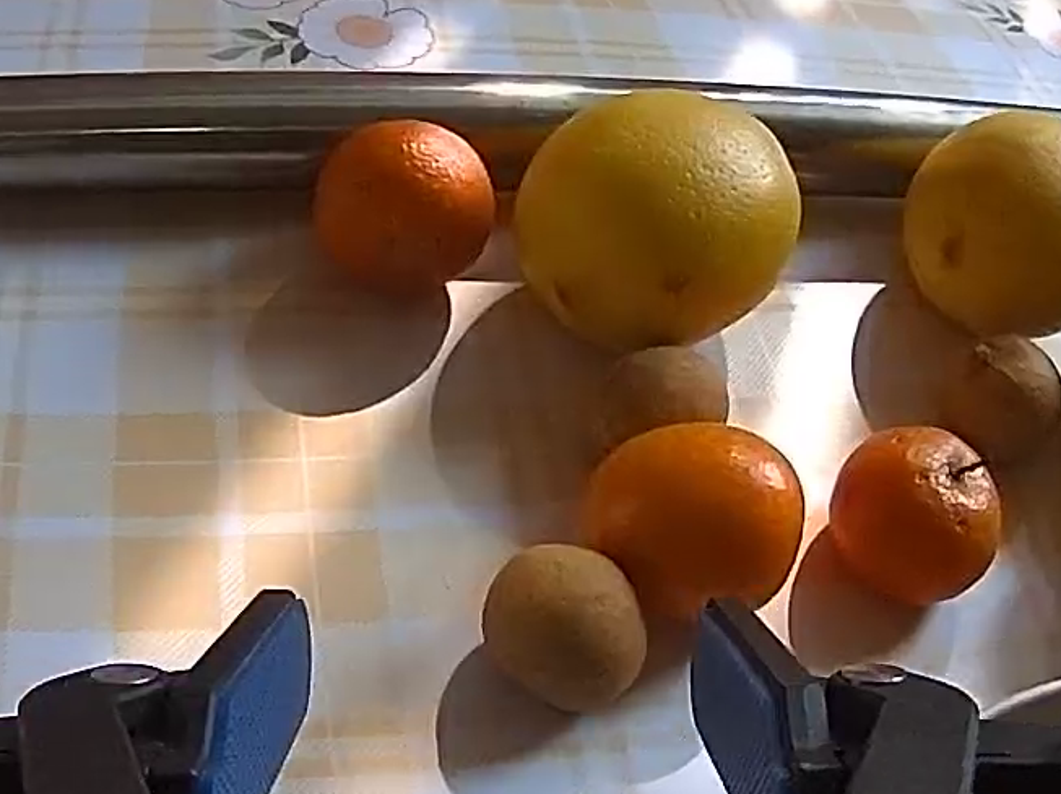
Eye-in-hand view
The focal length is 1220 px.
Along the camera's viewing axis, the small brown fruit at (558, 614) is 19.2cm out.
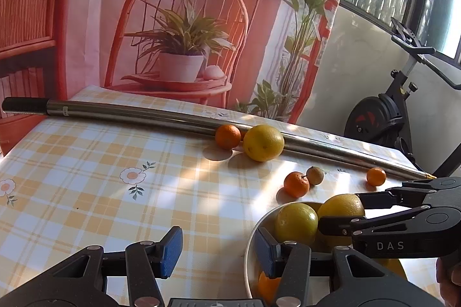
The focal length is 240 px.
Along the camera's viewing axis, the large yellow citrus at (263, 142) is 32.4cm out.
